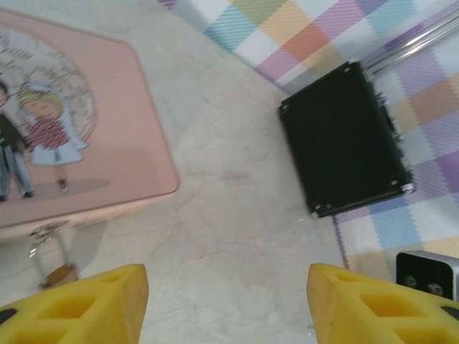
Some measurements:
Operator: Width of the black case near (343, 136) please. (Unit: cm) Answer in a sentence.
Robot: The span of the black case near (343, 136) from edge to edge is 21.4 cm.
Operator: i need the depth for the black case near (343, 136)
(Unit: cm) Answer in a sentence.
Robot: The range from the camera to the black case near (343, 136) is 58.6 cm.
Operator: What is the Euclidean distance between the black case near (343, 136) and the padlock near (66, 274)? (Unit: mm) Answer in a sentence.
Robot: As the crow flies, the black case near (343, 136) to the padlock near (66, 274) is 541 mm.
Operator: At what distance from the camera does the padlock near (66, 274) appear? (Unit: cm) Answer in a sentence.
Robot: The padlock near (66, 274) appears at a camera distance of 24.1 cm.
